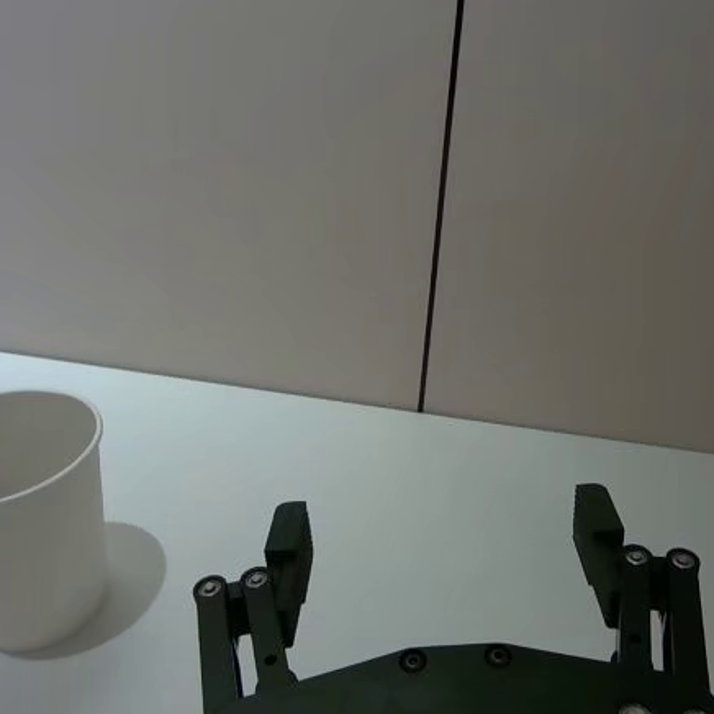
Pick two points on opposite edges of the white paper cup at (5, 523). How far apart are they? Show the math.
Real size ~ 13.2 cm
Endpoints: (1, 396), (10, 651)
Size in pixels = sqrt((10 - 1)**2 + (651 - 396)**2) = 255 px
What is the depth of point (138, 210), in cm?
48.1
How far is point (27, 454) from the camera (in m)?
0.337
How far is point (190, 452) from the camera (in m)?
0.469
